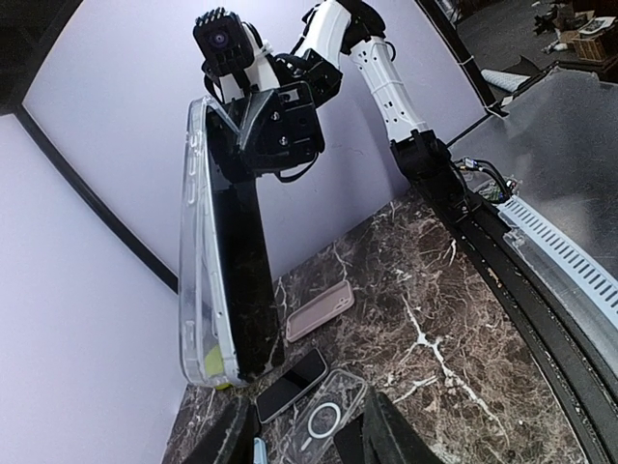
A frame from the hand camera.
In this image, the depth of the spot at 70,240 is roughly 74 centimeters.
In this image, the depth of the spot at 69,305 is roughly 64 centimeters.
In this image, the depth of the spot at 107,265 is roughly 81 centimeters.
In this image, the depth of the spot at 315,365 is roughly 50 centimeters.
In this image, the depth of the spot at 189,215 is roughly 15 centimeters.
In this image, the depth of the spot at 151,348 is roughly 77 centimeters.
